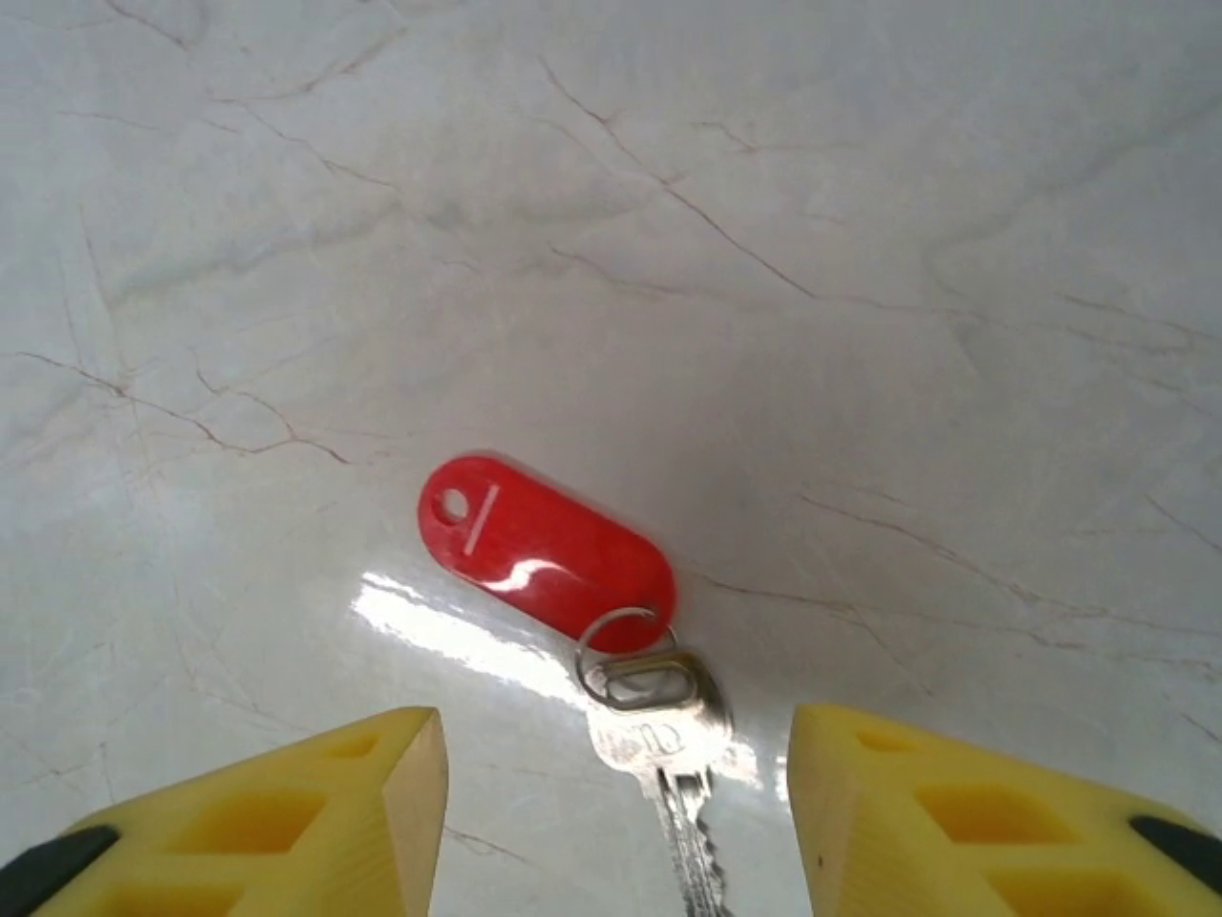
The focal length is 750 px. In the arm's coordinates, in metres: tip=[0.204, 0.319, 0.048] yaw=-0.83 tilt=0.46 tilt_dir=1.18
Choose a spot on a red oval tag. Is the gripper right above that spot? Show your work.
Red oval tag: at (545, 545)
Where the gripper would land: (656, 657)
Offset right in the picture: about -0.019 m
Offset up in the picture: about 0.020 m
Picture right, in the arm's axes = (cos(yaw), sin(yaw)) = (cos(-0.83), sin(-0.83)) = (0.675, -0.738)
Picture up, in the arm's axes = (-sin(yaw), cos(yaw)) = (0.738, 0.675)
Move = offset right * picture right + offset up * picture up = -0.019 * (0.675, -0.738) + 0.020 * (0.738, 0.675) = (0.002, 0.028) m
New position = tip + move = (0.204, 0.319) + (0.002, 0.028) = (0.206, 0.347) m
Length of the move = sqrt(0.002^2 + 0.028^2) = 0.028 m
Lined up (within 0.02 m)? 0.028 >= 0.02, so no
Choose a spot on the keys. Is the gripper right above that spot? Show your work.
Keys: at (659, 734)
Where the gripper would land: (656, 657)
Offset right in the picture: about 0.000 m
Offset up in the picture: about -0.013 m
Picture right, in the arm's axes = (cos(yaw), sin(yaw)) = (cos(-0.83), sin(-0.83)) = (0.675, -0.738)
Picture up, in the arm's axes = (-sin(yaw), cos(yaw)) = (0.738, 0.675)
Move = offset right * picture right + offset up * picture up = 0.000 * (0.675, -0.738) + (-0.013) * (0.738, 0.675) = (-0.010, -0.009) m
New position = tip + move = (0.204, 0.319) + (-0.010, -0.009) = (0.194, 0.310) m
Length of the move = sqrt((-0.010)^2 + (-0.009)^2) = 0.013 m
Lined up (within 0.02 m)? 0.013 < 0.02, so yes
